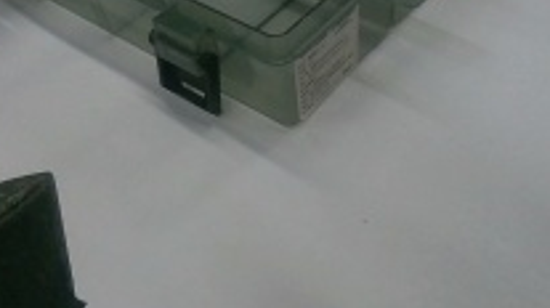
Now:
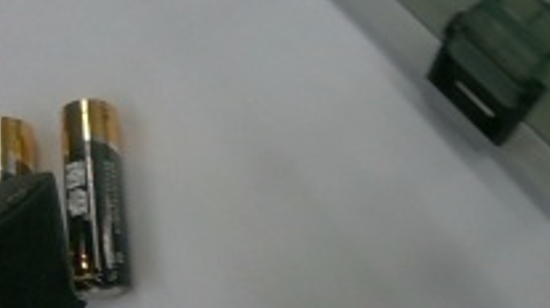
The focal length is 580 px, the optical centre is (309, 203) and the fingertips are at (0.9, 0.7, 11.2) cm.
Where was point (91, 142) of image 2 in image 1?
out of view
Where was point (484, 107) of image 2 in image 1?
[198, 91]
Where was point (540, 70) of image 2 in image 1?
[207, 43]
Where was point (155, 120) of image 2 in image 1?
out of view
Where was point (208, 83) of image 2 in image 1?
[7, 125]
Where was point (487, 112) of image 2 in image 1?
[201, 94]
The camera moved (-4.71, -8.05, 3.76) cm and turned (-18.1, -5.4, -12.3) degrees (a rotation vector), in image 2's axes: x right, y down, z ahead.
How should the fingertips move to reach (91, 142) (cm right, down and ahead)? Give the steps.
In image 1: out of view, so can't triangulate
Depth ≈ 14.2 cm
Right of the camera = (x - centre x) · depth / focal length = (91 - 309) · 14.2 / 580 = -5.3 cm
Down from the camera = (y - centre y) · depth / focal length = (142 - 203) · 14.2 / 580 = -1.5 cm
From the fingertips = (right, down, depth) - fingertips = (-5.3, -1.5, 14.2) - (0.9, 0.7, 11.2) = (-6.2, -2.2, 3.0) cm
Between the fingers? no
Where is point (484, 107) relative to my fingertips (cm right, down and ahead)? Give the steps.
In image 1: (198, 91)
Lens distortion: small
Without the rotation = (198, 91) rotated by (18.1, 5.4, 12.3) degrees = (294, -133)
Parallax in y = -133 - 107 = -240 px
Pixels from centre = -133 - 203 = -336 px
Depth = (focal length · move down - pixels from centre · move ahead) / parallax = (580 · (-8.05) - (-336) · 3.76) / (-240) = (-4669 - (-1263.36)) / (-240) = -3405.64 / (-240) = 14.2 cm
Right of the camera = (x - centre x) · depth / focal length = (484 - 309) · 14.2 / 580 = 4.3 cm
Down from the camera = (y - centre y) · depth / focal length = (107 - 203) · 14.2 / 580 = -2.4 cm
From the fingertips = (right, down, depth) - fingertips = (4.3, -2.4, 14.2) - (0.9, 0.7, 11.2) = (3.4, -3.1, 3.0) cm
Between the fingers? no
